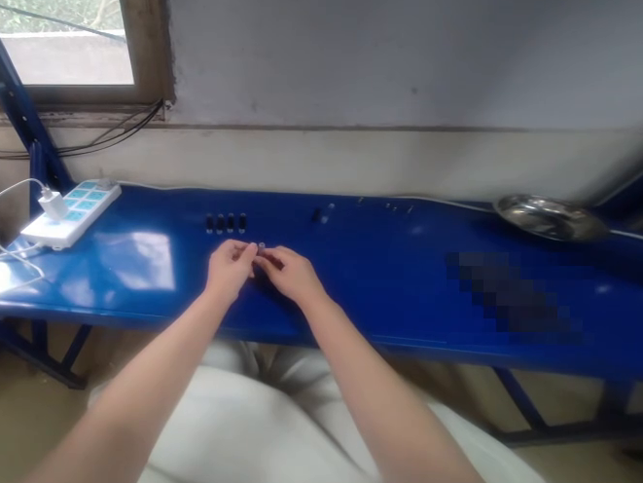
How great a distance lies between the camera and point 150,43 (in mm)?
389

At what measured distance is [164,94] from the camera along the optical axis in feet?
1.516

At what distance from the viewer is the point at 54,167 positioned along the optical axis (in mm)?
493

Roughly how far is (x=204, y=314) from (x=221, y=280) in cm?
6.0

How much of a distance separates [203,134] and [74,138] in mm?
272

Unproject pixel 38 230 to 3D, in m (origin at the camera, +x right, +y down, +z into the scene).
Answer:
(-0.462, -0.014, 0.388)

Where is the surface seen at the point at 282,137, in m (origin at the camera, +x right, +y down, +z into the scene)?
(-0.068, -0.263, 0.587)

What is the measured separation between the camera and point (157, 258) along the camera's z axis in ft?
5.166

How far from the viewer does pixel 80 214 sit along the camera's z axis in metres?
0.448

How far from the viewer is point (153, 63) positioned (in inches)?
16.35

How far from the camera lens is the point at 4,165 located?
0.479 m

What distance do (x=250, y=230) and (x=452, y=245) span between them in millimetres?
362

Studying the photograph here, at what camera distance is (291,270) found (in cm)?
43.5

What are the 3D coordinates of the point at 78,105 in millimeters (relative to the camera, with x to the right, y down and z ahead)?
(-453, -353, 445)

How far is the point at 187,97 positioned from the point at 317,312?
508mm

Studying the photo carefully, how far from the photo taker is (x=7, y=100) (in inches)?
13.93
